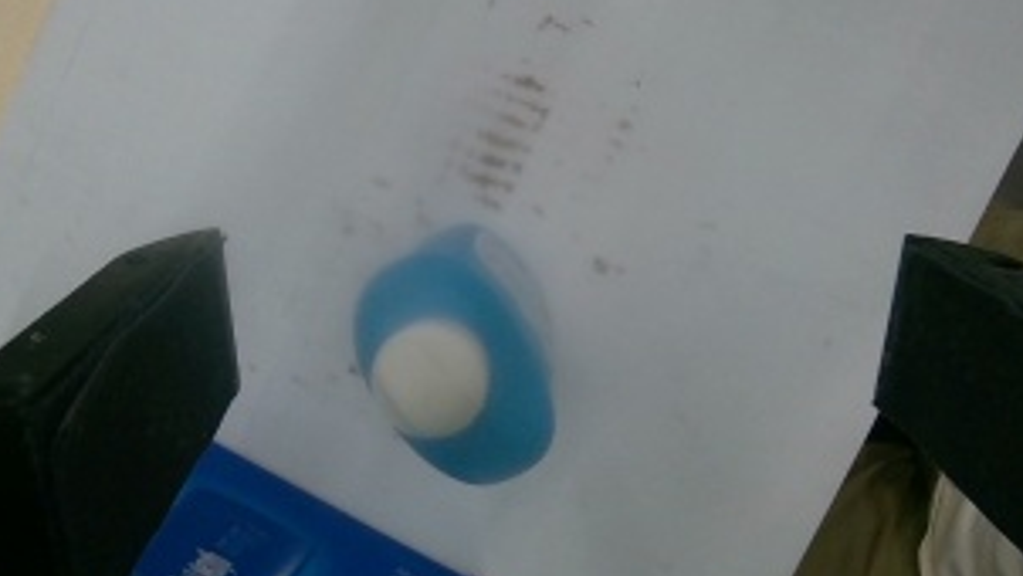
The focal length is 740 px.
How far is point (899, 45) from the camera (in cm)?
37.5
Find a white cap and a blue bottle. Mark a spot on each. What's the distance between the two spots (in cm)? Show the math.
White cap: at (428, 367), depth ≈ 20.4 cm
Blue bottle: at (448, 310), depth ≈ 22.2 cm
Gap across the image ≈ 1.4 cm
Depth gap = 22.2 - 20.4 = 1.8 cm
Total distance = √(gap across the image² + depth gap²) = √(1.4² + 1.8²) = 2.3 cm
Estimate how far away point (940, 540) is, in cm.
47.2
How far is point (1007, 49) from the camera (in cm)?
37.1
